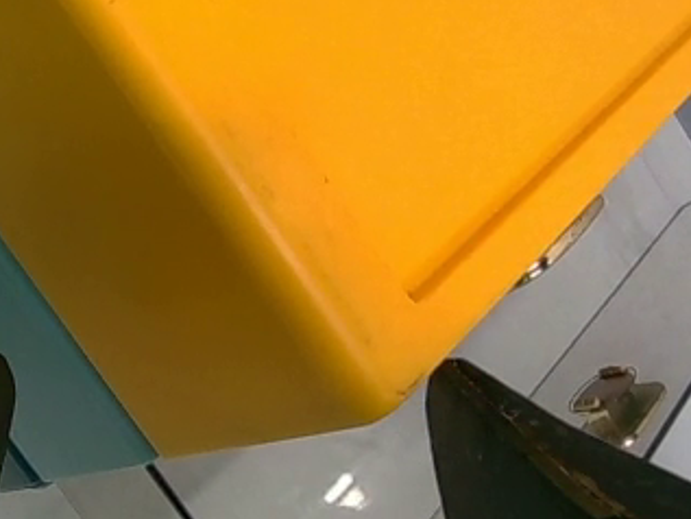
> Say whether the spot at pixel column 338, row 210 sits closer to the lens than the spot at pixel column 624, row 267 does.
Yep
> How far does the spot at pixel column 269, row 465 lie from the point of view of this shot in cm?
36.2
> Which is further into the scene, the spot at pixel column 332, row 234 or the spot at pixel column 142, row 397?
spot at pixel column 142, row 397
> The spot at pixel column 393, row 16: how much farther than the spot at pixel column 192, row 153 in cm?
2.9
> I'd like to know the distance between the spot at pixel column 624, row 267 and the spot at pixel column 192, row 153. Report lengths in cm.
47.4
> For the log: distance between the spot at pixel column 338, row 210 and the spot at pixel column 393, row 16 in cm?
3.9
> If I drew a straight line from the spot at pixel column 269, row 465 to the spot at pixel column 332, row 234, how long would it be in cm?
26.3
